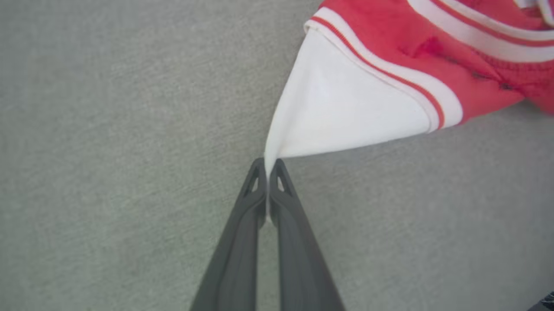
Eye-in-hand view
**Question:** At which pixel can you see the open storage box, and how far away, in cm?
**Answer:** not in view

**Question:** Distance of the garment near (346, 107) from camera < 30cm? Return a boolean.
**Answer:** true

